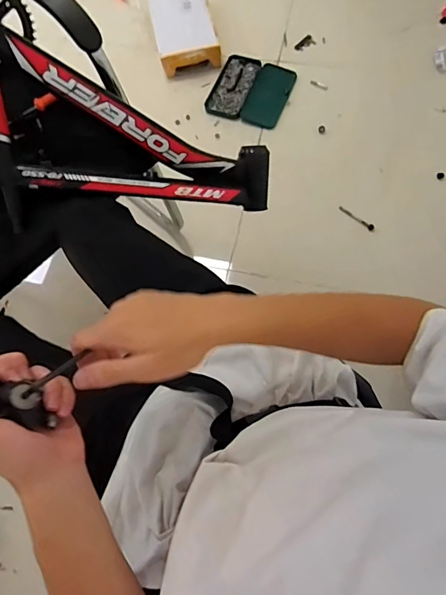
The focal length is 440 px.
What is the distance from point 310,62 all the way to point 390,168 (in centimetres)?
48.9

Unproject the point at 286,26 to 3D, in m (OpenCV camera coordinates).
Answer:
(0.217, -0.931, 1.510)

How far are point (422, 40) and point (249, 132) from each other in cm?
66.9

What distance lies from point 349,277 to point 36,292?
2.741 feet

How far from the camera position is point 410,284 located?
4.007 ft

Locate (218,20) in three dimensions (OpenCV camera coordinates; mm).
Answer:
(-16, -936, 1484)

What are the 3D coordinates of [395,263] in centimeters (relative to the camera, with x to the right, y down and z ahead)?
(48.3, -9.4, 123.4)

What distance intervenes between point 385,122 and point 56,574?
1.40 meters

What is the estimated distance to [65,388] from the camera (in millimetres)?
384

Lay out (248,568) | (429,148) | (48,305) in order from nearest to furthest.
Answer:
(248,568) → (48,305) → (429,148)

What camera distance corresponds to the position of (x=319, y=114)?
4.499ft

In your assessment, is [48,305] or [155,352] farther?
[48,305]

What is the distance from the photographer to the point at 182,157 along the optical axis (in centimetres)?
79.2

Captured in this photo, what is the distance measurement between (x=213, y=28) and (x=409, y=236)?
956 millimetres

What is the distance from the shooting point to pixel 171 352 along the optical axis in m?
0.36

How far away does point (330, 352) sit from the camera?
1.417 feet

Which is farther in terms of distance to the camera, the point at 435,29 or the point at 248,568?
the point at 435,29

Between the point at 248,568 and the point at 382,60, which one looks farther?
the point at 382,60

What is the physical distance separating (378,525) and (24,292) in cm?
109.1

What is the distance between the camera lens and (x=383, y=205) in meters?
1.25

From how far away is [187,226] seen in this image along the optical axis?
1263 mm

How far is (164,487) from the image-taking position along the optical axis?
0.45 metres

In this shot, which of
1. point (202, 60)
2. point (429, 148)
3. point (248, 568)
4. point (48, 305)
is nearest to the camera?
point (248, 568)
